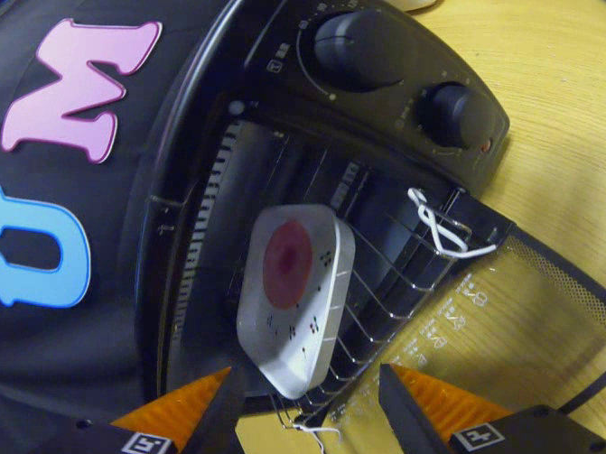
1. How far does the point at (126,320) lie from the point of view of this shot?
It's roughly 657 mm from the lens.
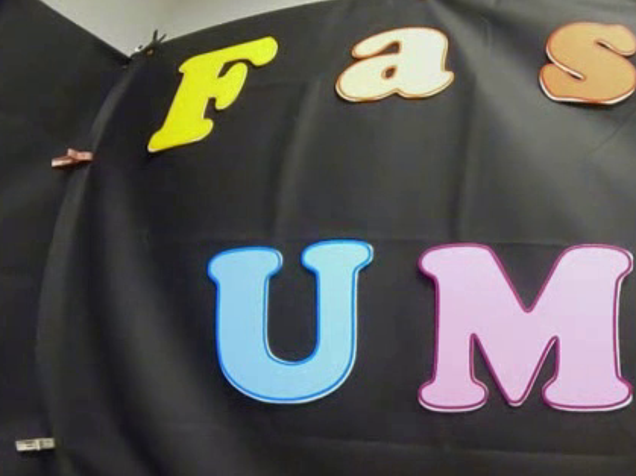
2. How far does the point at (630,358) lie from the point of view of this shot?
It's roughly 675 mm from the lens.
